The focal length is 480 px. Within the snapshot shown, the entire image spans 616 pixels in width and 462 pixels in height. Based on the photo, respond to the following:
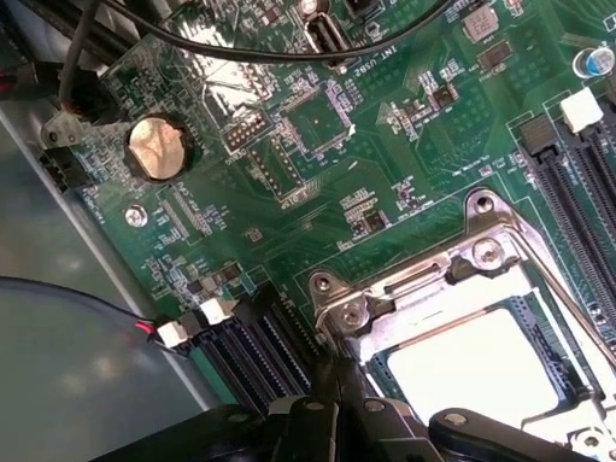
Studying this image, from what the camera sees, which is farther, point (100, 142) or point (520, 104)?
point (100, 142)

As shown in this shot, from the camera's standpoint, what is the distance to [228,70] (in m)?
0.146

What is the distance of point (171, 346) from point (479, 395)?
10.3cm

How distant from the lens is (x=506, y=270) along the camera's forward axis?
13.8 cm

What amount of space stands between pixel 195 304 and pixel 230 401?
0.041 meters

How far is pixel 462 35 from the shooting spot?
12.9 cm

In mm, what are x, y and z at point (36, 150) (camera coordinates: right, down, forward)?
(-96, -28, 164)

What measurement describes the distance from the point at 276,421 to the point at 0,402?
0.237 feet

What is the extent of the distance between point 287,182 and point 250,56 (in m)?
0.046

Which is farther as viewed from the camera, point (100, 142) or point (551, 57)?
point (100, 142)

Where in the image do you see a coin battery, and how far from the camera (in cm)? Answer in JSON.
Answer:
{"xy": [156, 146], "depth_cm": 15.3}

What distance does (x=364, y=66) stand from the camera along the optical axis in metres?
0.137

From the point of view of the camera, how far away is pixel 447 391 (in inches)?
5.99

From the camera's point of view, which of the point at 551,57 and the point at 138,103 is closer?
the point at 551,57

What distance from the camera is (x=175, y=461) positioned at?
0.085 metres

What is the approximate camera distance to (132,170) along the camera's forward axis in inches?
6.18

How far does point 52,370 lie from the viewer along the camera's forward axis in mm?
134

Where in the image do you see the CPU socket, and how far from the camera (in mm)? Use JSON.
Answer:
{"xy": [491, 349], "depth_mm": 145}

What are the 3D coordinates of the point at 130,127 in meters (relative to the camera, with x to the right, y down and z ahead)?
(-0.060, -0.035, 0.159)
